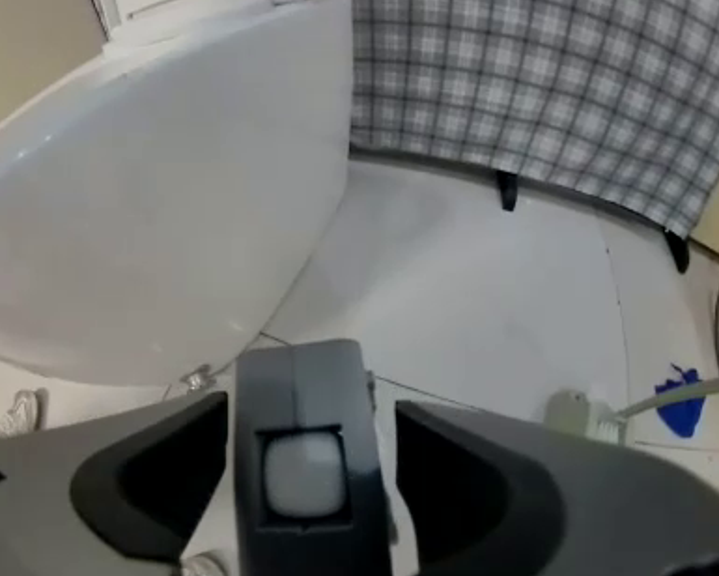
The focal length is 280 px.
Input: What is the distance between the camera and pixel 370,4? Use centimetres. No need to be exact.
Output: Its depth is about 40 cm.
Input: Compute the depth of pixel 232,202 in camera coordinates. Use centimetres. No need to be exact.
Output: The camera is 26 cm from pixel 232,202.
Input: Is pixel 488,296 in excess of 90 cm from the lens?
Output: No
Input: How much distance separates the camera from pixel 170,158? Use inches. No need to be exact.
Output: 7 in from the camera.
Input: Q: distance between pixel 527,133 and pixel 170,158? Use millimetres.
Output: 674 mm
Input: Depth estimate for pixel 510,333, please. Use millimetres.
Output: 495 mm from the camera.
